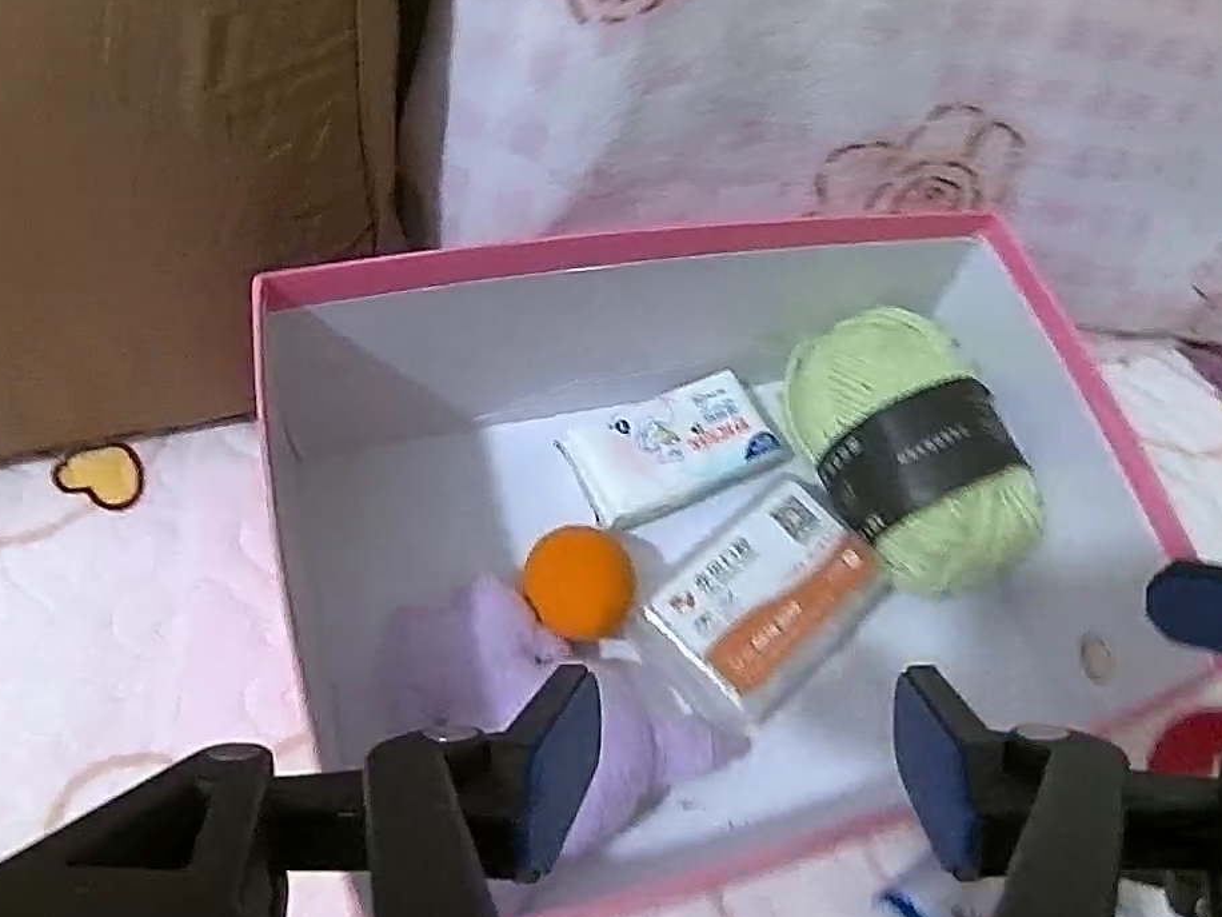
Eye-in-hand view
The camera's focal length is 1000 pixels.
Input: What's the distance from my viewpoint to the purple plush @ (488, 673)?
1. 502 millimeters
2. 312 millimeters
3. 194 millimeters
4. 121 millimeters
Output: 2
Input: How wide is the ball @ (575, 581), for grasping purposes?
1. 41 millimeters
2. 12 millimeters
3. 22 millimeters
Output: 1
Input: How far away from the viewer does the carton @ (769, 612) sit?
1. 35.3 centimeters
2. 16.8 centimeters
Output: 1
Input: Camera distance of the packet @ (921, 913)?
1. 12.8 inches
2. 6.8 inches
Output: 1
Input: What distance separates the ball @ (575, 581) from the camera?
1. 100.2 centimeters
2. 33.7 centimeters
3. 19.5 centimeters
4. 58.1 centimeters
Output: 2
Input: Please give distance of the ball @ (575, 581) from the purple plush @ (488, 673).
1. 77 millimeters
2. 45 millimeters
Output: 2
